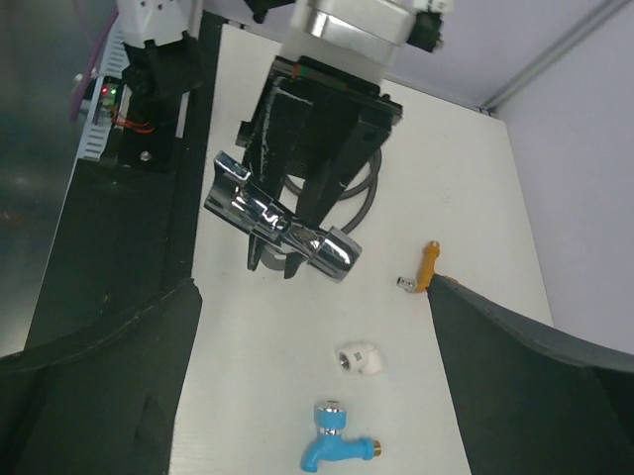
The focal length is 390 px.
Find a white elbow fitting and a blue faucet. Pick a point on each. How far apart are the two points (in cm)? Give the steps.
White elbow fitting: pixel (362, 358), depth ≈ 53.8 cm
Blue faucet: pixel (329, 447), depth ≈ 48.8 cm
Gap in the image plane ≈ 10.9 cm
Depth gap = 53.8 - 48.8 = 5.0 cm
Total distance = √(gap in the image plane² + depth gap²) = √(10.9² + 5.0²) = 12.0 cm
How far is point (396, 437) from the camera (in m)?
0.553
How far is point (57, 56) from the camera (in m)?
0.549
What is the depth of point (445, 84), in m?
0.937
